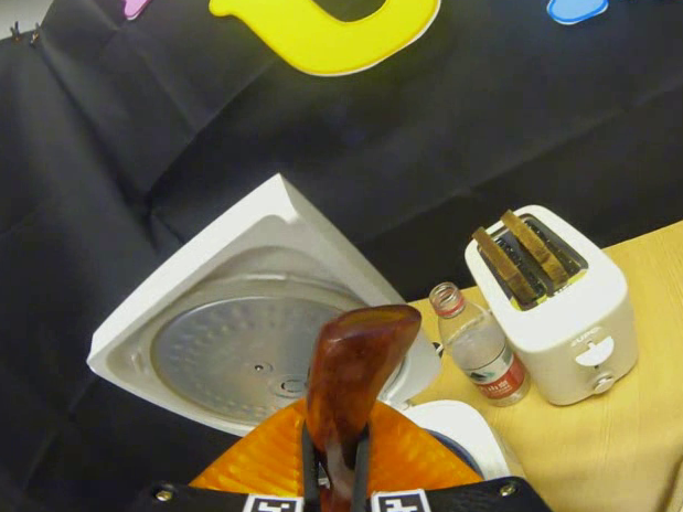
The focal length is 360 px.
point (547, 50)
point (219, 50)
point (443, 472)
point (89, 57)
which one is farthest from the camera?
point (89, 57)

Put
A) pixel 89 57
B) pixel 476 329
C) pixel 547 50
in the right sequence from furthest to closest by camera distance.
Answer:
pixel 89 57
pixel 547 50
pixel 476 329

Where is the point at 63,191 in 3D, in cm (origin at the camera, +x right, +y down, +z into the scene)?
(-64.5, -16.6, 62.4)

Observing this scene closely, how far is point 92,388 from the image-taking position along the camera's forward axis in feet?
2.17

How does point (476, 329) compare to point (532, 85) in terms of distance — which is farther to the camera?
point (532, 85)

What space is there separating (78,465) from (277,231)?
41.68 inches

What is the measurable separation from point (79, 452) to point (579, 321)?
3.650ft

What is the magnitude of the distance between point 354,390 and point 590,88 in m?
0.53

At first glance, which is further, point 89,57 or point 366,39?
point 89,57

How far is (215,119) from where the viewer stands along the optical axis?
550mm

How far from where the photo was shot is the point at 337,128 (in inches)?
20.08

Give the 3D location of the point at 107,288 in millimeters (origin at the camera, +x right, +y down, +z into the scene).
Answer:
(-535, 88, 684)

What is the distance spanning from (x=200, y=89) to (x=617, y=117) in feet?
2.22

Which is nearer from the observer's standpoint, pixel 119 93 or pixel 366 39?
pixel 366 39

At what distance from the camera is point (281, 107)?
0.51 m

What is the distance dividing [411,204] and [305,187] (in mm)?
179

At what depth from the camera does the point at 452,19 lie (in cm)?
36.2

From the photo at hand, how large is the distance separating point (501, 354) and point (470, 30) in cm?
46.0

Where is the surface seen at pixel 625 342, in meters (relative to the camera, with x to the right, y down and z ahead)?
(0.252, 0.089, 0.231)

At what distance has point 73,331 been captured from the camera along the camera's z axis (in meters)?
0.65

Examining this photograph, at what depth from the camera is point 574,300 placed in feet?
0.81

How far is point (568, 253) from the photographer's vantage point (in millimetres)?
292

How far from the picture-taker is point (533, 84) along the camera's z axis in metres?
0.38
